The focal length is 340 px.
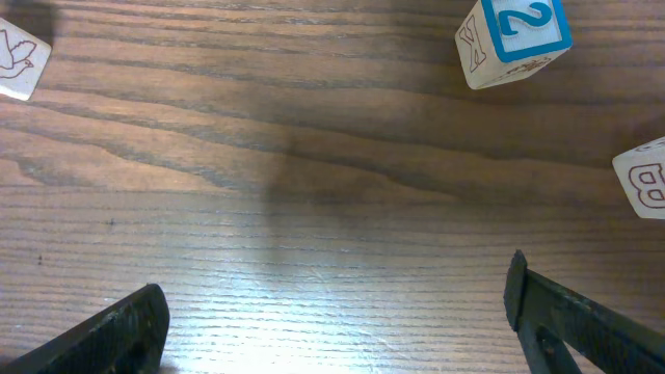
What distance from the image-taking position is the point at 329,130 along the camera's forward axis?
16.0 centimetres

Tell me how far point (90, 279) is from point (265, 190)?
0.305 ft

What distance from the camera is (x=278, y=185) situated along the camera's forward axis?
0.16 metres

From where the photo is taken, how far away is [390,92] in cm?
16.0

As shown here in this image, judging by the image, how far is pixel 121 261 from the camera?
0.16m

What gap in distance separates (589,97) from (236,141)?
6.63 inches

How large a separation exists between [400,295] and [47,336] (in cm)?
16.6

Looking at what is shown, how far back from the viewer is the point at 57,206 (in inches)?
6.34

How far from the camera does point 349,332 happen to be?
153mm

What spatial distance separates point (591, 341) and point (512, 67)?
0.11 meters

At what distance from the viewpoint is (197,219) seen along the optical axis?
0.16 m

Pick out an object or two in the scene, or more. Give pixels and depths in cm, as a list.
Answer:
- blue-edged block (515, 37): 12.9 cm

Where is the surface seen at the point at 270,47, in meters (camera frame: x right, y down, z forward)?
(-0.028, -0.067, 0.163)

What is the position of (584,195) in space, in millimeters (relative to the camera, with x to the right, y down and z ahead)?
(118, 5, 154)

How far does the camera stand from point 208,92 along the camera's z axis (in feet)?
0.53
